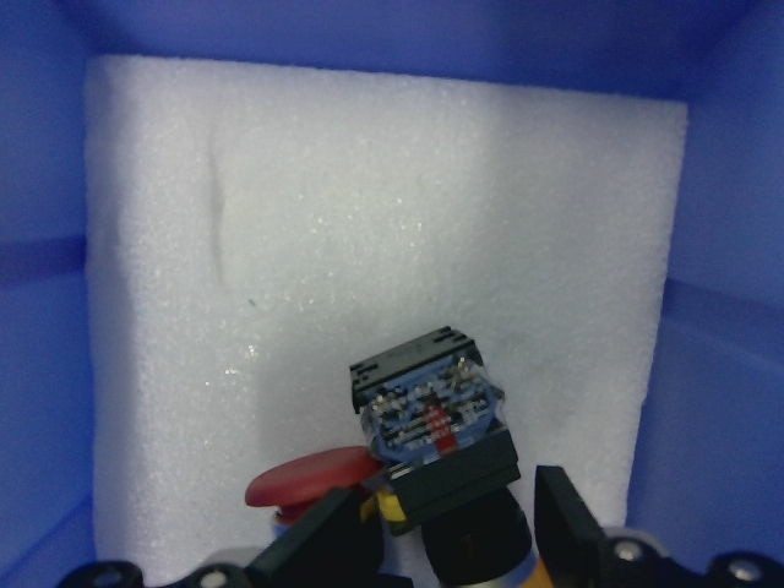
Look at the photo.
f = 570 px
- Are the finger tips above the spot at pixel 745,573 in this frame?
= yes
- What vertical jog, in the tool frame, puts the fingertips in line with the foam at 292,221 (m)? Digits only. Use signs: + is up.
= 0.079
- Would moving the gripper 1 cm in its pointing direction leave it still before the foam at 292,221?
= yes
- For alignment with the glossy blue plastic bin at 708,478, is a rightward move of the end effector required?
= yes
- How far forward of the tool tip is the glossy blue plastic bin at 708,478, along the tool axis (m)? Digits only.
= 0.007
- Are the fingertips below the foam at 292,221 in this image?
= yes
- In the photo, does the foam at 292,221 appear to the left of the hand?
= yes
